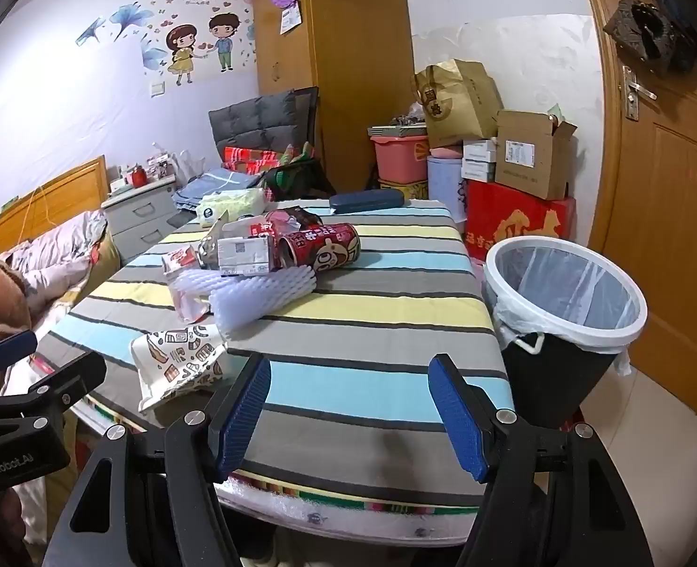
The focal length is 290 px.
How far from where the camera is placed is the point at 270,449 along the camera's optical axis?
15.4cm

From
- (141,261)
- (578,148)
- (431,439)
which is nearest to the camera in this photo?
(431,439)

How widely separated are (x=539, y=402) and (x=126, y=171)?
1875 mm

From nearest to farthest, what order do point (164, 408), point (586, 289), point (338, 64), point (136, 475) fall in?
point (136, 475)
point (164, 408)
point (586, 289)
point (338, 64)

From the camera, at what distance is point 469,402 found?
80 millimetres

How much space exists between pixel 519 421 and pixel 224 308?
236 millimetres

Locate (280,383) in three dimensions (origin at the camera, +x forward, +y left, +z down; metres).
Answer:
(0.202, 0.050, 0.074)

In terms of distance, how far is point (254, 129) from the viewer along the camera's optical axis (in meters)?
0.927

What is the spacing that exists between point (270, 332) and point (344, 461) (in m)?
0.142

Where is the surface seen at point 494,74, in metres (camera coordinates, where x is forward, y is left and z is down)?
(0.794, -0.561, -0.805)

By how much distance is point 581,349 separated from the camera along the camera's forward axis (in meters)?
0.214

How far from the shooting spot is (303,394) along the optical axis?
19.2 cm

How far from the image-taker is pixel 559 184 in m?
0.682

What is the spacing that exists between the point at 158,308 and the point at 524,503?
1.229 ft

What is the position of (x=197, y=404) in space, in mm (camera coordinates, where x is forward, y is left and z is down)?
(184, 114, 91)

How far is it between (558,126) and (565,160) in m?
0.128

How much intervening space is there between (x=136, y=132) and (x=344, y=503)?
191.1 centimetres

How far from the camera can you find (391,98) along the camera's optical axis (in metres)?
1.122

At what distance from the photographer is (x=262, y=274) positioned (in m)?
0.266

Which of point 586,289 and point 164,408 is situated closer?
point 164,408

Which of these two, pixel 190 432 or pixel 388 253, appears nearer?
pixel 190 432

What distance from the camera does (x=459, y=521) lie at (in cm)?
10.7
